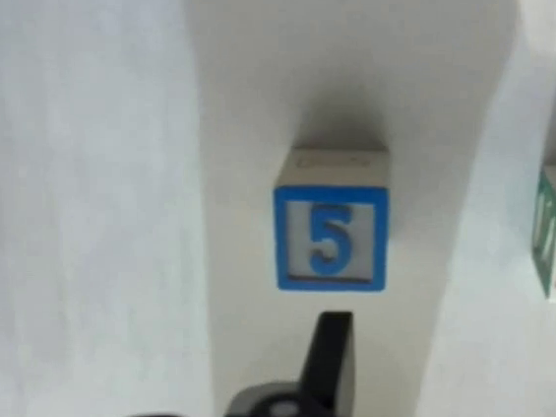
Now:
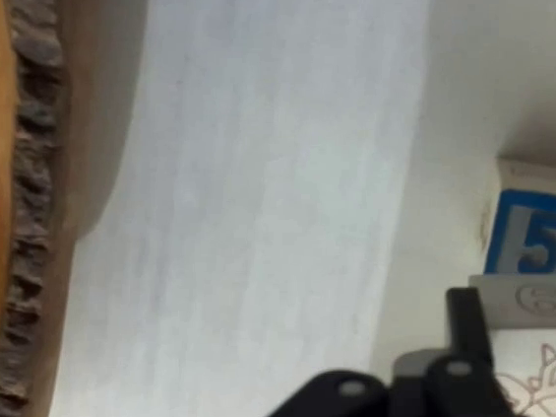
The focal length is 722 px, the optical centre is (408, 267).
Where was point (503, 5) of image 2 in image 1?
out of view
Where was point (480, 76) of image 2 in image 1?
[255, 65]
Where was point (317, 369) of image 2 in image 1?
[160, 382]
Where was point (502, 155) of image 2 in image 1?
[297, 144]
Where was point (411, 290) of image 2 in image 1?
[236, 288]
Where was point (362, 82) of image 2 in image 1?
[133, 86]
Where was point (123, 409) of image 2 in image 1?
out of view
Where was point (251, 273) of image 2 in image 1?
[67, 296]
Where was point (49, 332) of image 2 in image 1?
out of view
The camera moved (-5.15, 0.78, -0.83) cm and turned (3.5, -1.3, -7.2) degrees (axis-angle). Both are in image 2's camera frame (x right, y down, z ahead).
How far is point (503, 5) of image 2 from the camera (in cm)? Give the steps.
In image 1: out of view, so can't triangulate
Depth ~ 20.0 cm
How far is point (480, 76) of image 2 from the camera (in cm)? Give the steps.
In image 1: (255, 65)
Lens distortion: small
With the camera's turn undone = (255, 65) rotated by (-3.5, 1.3, 7.2) degrees = (297, 96)
Disparity in x = 297 - 480 = -183 px
Pixels from centre = 297 - 408 = -111 px
Depth = (focal length * move right - pixels from centre * move ahead) / disparity = (722 * (-5.15) - (-111) * (-0.83)) / (-183) = (-3718.3 - 92.13) / (-183) = -3810.43 / (-183) = 20.8 cm
